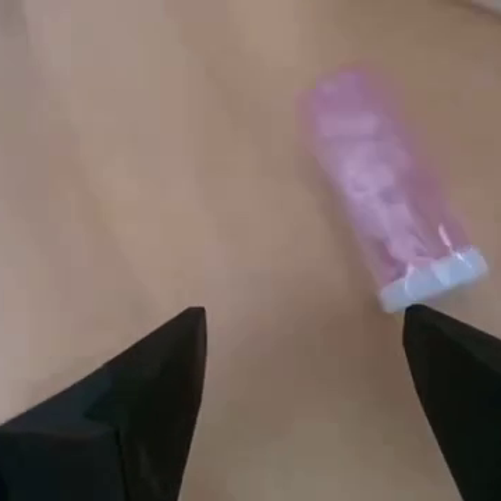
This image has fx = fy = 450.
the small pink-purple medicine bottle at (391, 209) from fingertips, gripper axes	Right 2.5 cm, up 2.1 cm and forward 3.3 cm
